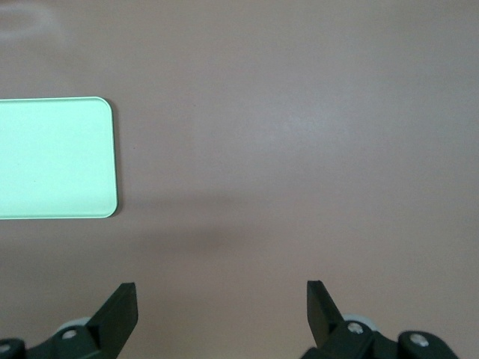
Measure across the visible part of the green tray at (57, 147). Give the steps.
Real size ≈ 26.6 cm
Opposite edges: (57, 98), (58, 218)
Size in the image = √((58 − 57)² + (218 − 98)²) = 120 px
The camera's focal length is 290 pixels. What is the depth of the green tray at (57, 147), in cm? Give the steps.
Distance from the camera = focal length × real size / size in the image = 290 × 26.6 / 120 = 64.3 cm
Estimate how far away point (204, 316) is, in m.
0.66
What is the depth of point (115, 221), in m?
0.65
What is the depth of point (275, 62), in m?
0.61
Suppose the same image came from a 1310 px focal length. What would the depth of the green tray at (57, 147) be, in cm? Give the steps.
Distance from the camera = focal length × real size / size in the image = 1310 × 26.6 / 120 = 290.4 cm
